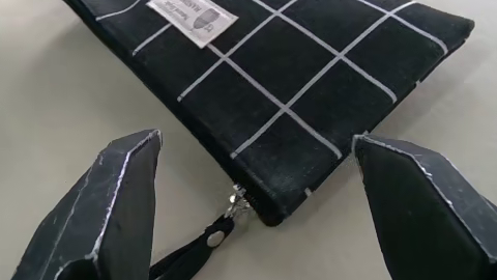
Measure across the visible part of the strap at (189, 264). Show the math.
Real size: about 1.2 cm
Edge pixels: (175, 250), (197, 272)
Size in pixels = sqrt((197 - 175)^2 + (272 - 250)^2) = 31 px
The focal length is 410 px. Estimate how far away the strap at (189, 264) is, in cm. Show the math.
Distance = focal length * real size / size in pixels = 410 * 1.2 / 31 = 15.9 cm
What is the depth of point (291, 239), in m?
0.157
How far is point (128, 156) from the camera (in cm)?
7.8
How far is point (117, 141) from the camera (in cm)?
8.7
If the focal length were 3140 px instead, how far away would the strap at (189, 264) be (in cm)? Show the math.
Distance = focal length * real size / size in pixels = 3140 * 1.2 / 31 = 121.5 cm
